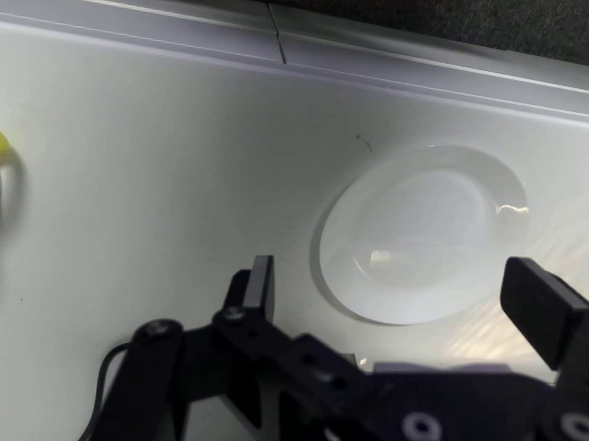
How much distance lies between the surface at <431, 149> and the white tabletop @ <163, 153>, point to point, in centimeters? ~21.4 centimeters
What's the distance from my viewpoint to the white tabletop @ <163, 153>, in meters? ~0.327 meters
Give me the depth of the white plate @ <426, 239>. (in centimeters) ~38.7 centimeters
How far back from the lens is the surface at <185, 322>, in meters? ~0.415 meters
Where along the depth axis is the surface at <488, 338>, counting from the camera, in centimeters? ~45.8 centimeters
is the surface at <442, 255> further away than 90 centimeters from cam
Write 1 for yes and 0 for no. 0
